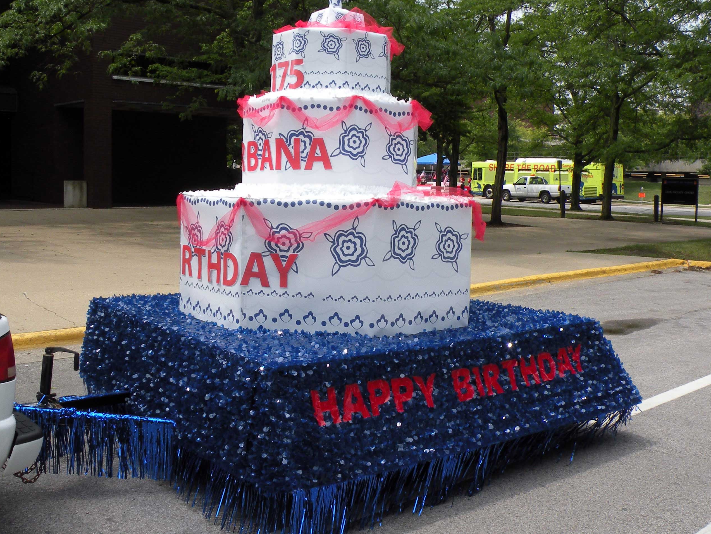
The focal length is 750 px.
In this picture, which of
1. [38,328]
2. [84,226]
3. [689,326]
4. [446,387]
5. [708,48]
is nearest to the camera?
[446,387]

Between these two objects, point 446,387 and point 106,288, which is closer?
point 446,387

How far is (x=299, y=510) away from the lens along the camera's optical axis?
353cm

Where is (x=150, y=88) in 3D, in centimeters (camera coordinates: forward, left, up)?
(2449, 678, 590)

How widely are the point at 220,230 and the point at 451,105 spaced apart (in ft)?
53.6

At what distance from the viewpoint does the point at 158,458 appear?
4.22m

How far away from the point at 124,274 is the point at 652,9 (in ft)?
52.2

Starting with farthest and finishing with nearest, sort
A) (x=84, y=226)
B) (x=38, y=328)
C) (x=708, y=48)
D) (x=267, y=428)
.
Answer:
(x=84, y=226), (x=708, y=48), (x=38, y=328), (x=267, y=428)

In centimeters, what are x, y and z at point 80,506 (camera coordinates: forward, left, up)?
(406, 146, -127)

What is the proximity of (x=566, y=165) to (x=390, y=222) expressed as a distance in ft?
155

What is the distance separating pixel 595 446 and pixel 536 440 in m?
0.62

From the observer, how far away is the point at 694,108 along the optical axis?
23.3 metres

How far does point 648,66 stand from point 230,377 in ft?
60.1

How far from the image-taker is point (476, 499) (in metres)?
4.20

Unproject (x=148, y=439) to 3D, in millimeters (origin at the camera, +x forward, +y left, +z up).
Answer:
(4204, 1145, -949)

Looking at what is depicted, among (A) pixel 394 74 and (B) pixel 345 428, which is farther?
(A) pixel 394 74

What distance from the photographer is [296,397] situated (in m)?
3.65

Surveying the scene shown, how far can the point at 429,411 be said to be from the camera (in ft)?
13.5

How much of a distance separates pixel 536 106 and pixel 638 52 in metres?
7.34

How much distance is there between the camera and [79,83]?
23.8 meters

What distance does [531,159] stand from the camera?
49.9 metres

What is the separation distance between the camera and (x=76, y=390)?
20.3 ft

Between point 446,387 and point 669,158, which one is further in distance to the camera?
point 669,158
